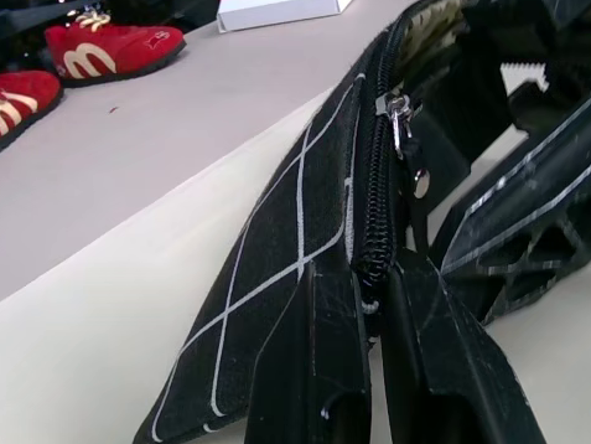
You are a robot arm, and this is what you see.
Q1. Quick one: depth of the surface at (115, 306)?
A1. 9 in.

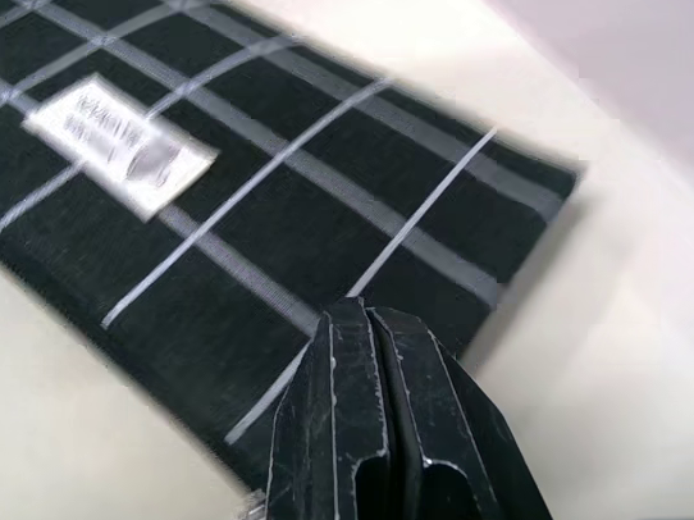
Q2. Quick one: depth of the surface at (538, 363)?
A2. 6 in.

